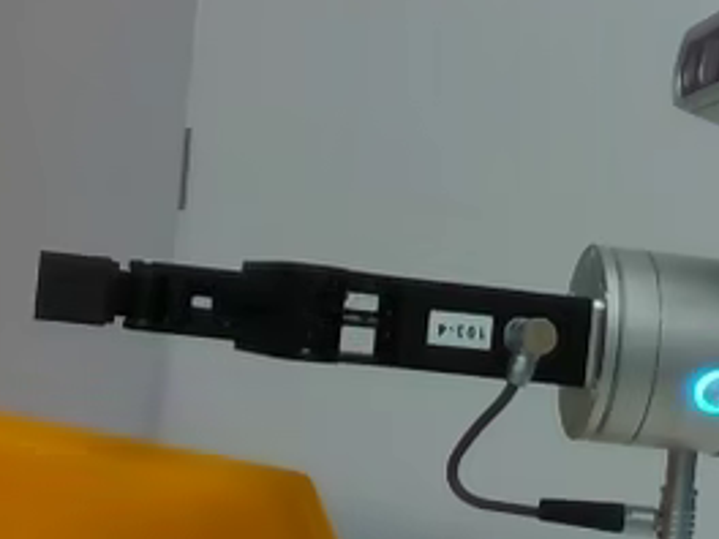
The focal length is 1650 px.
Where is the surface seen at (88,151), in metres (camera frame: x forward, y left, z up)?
(0.801, 0.128, 0.056)

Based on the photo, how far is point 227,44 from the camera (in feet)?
2.895

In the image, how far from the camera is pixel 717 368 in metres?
0.496

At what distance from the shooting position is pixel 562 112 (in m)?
0.827

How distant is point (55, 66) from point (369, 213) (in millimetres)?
186

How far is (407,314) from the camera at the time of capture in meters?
0.486

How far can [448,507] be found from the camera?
86.2cm

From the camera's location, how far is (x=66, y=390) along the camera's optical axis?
81.5cm

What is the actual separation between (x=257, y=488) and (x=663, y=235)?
36.4cm

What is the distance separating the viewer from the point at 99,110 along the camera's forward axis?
804 millimetres

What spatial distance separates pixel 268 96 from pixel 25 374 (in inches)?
7.98

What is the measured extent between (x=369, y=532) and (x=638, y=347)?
1.353ft

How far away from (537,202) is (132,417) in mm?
243

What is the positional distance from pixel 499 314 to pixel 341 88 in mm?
396

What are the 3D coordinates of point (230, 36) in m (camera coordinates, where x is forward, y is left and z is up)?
(0.881, 0.067, 0.122)

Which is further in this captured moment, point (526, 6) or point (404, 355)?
point (526, 6)

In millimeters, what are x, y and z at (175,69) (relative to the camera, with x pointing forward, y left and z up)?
(873, 95, 104)

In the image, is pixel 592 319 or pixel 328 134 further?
pixel 328 134

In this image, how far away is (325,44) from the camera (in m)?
0.865

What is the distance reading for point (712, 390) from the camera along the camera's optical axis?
0.497 m
